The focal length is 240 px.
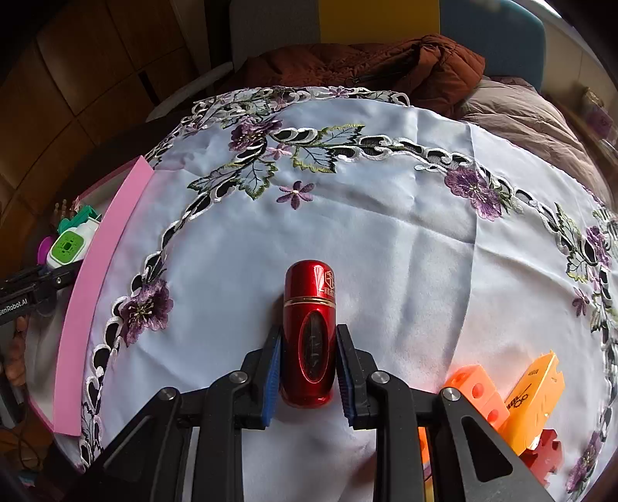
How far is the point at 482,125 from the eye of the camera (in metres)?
0.274

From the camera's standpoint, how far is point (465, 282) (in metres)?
0.125

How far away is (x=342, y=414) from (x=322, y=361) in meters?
0.034

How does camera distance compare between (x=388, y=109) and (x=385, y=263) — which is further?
(x=388, y=109)

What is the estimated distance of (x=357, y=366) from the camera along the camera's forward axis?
85 millimetres

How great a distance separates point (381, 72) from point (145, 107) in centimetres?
111.0

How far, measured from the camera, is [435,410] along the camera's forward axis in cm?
6.3

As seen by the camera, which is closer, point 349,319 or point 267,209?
point 349,319

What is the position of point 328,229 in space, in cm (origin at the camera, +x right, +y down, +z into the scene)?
(1.3, -2.6, 15.2)

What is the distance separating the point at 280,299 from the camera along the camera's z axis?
0.134 m

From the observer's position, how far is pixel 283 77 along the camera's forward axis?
0.407m

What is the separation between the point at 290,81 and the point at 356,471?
0.606 metres

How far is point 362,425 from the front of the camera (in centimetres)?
6.5

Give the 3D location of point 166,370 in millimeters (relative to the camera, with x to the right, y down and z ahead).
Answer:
(-87, 62, 118)

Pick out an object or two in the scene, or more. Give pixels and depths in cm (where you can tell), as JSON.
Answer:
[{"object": "orange box", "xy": [537, 390]}, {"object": "red metal cylinder", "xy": [309, 328], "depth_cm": 10.3}, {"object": "brown jacket", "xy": [366, 61]}, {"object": "white embroidered tablecloth", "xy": [386, 239], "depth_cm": 14.5}]

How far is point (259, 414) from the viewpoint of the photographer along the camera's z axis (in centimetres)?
6.5

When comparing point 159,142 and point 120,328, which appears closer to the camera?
point 120,328

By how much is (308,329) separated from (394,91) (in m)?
0.479
